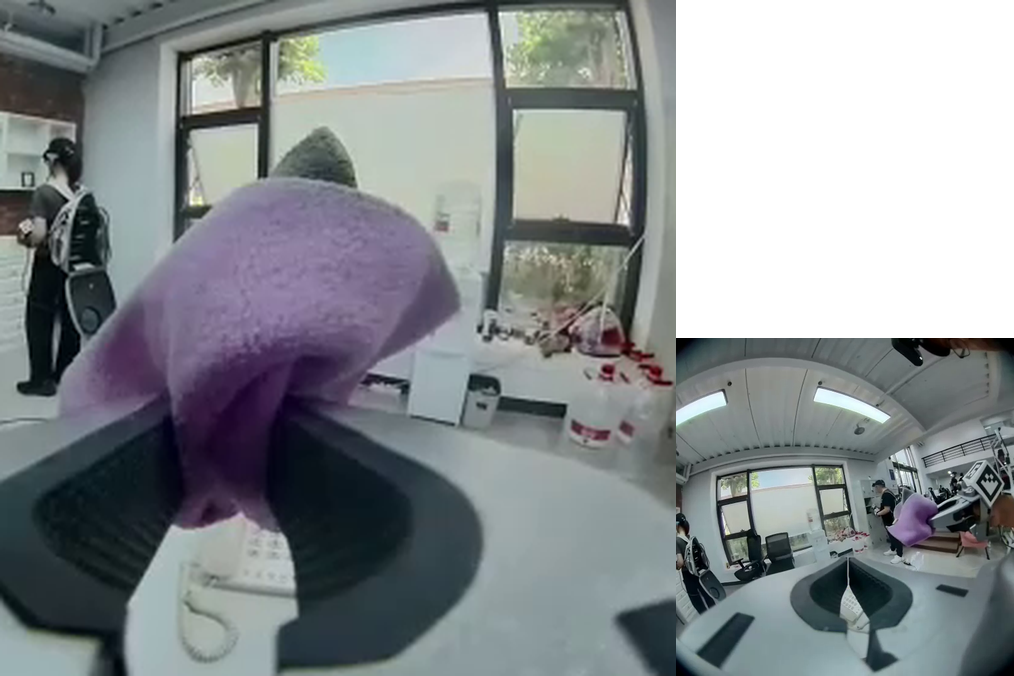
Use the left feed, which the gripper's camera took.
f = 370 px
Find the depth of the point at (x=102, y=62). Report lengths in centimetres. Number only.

240.0

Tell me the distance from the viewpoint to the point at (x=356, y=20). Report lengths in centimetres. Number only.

209.0

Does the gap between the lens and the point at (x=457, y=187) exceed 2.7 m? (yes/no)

no

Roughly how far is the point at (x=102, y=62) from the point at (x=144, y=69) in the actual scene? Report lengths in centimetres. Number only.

68.2

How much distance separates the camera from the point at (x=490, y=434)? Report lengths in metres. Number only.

2.201

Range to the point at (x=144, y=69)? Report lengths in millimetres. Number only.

2338

